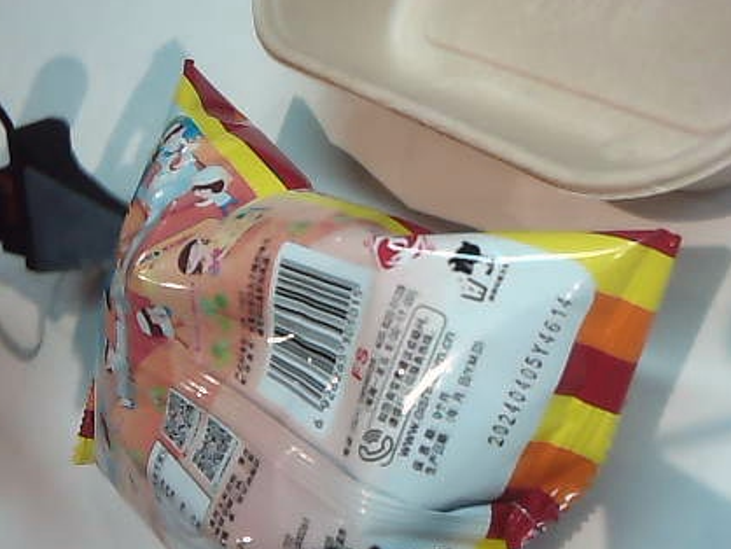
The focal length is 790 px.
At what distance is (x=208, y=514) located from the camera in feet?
0.585

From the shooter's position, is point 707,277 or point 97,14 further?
point 97,14

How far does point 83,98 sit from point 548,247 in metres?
0.354

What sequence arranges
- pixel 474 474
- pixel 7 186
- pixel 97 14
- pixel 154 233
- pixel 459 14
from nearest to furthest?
pixel 474 474
pixel 154 233
pixel 459 14
pixel 7 186
pixel 97 14

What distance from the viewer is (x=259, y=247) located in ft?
0.583

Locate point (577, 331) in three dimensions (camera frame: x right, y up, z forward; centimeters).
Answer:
(4.0, -1.1, 14.6)

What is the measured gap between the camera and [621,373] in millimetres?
150

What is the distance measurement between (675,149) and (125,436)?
0.519ft

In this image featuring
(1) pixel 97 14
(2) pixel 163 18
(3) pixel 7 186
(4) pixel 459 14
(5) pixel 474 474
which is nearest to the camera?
(5) pixel 474 474

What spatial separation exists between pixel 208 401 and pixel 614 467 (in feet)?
0.316

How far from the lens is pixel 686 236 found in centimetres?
18.8

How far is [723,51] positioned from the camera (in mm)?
192

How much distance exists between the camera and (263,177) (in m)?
0.211

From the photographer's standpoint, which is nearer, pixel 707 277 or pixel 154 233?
pixel 707 277

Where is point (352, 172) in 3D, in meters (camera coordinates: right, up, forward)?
(-0.005, 0.036, 0.276)

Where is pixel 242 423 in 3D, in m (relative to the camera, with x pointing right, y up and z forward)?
(-0.027, -0.033, 0.179)

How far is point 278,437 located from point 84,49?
0.352 m

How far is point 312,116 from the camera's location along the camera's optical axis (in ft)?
0.985

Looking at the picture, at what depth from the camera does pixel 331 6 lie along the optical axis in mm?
264

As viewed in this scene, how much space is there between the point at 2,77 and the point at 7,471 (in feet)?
0.871

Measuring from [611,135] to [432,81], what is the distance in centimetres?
7.0

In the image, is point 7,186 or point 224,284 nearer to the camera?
point 224,284

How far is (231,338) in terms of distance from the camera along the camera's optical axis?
18.5 centimetres
